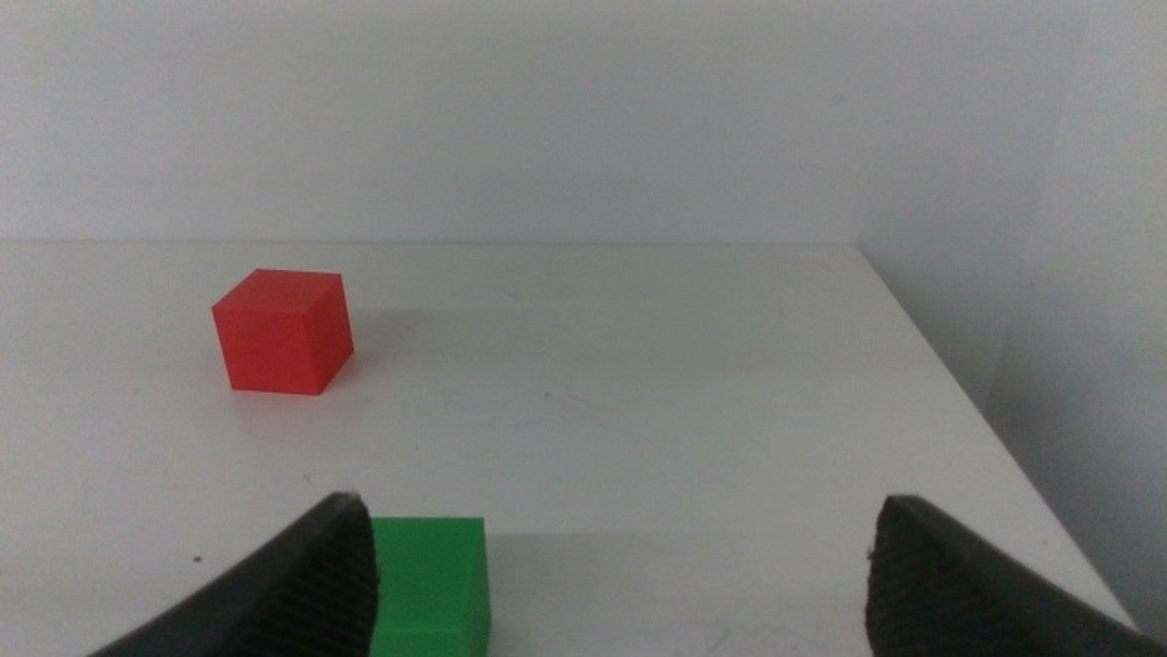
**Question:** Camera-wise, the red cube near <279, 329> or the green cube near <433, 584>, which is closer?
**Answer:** the green cube

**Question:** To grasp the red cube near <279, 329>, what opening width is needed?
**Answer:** 7.3 centimeters

